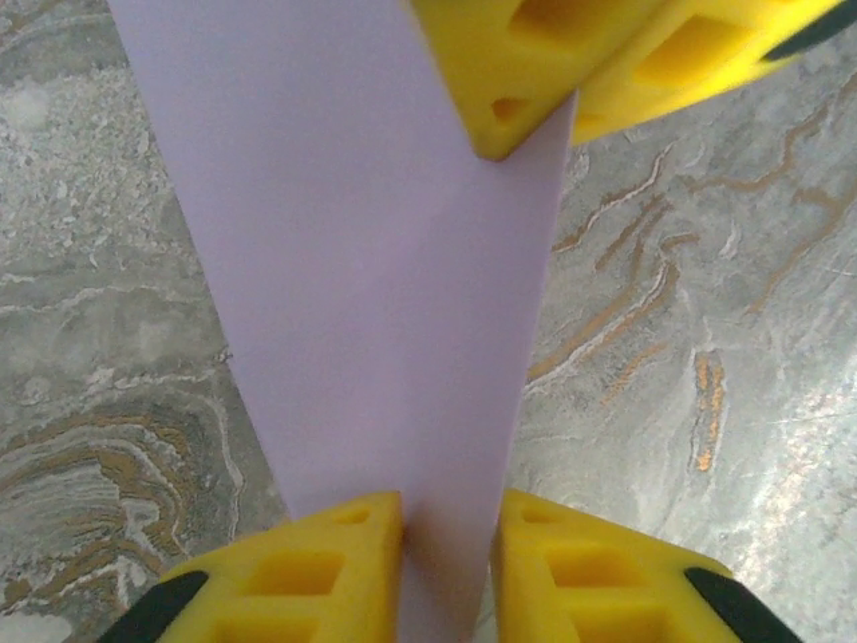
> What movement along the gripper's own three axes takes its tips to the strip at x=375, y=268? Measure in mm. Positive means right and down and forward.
(-14, -34, 36)
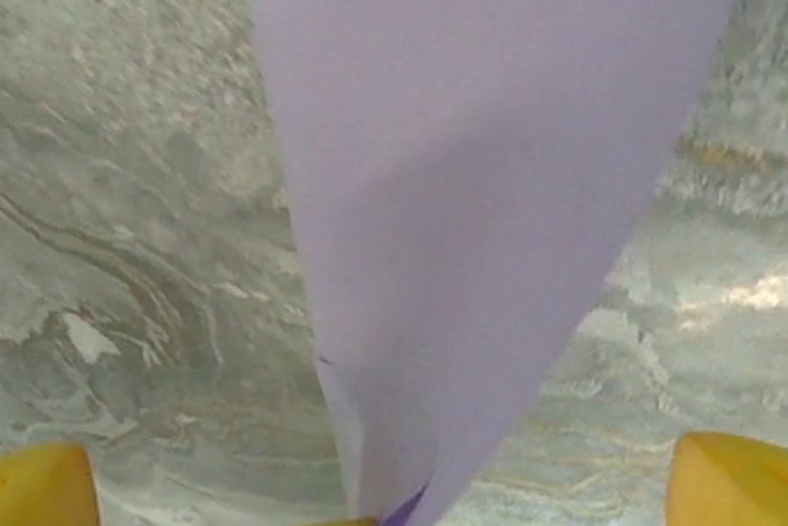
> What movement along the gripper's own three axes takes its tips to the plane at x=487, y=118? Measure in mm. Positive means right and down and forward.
(17, -14, 61)
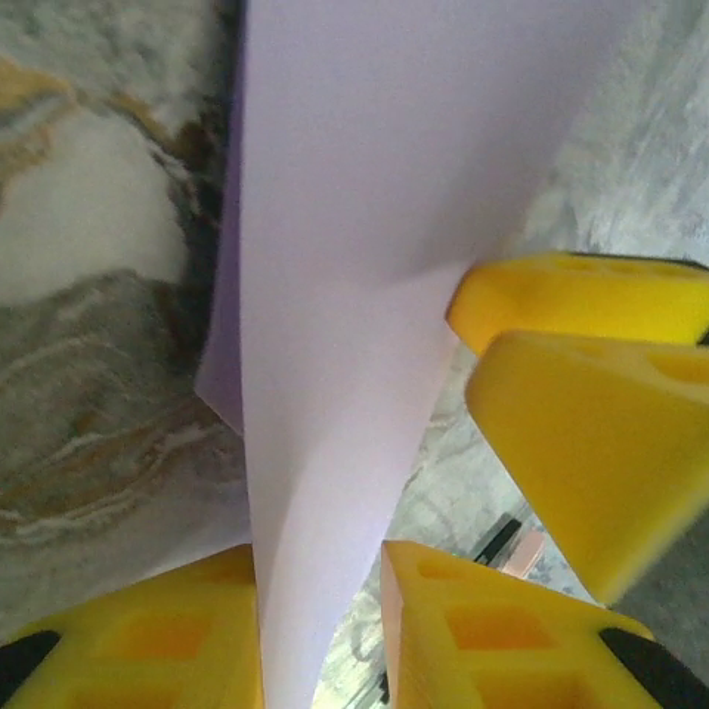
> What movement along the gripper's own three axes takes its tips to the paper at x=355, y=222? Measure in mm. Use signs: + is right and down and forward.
(4, -52, 19)
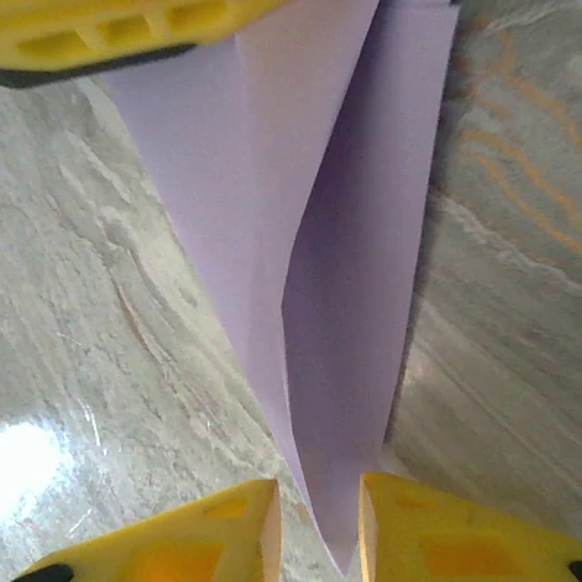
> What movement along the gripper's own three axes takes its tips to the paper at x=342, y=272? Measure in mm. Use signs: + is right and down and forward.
(4, -32, 22)
